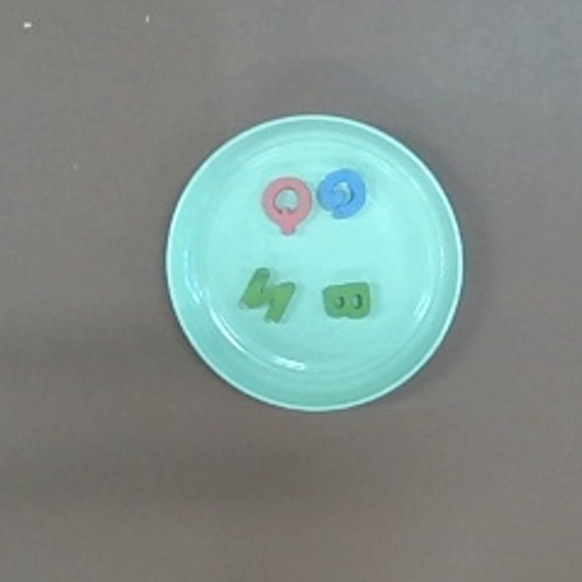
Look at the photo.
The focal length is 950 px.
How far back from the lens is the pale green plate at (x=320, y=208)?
643 millimetres

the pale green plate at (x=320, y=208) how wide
198 millimetres

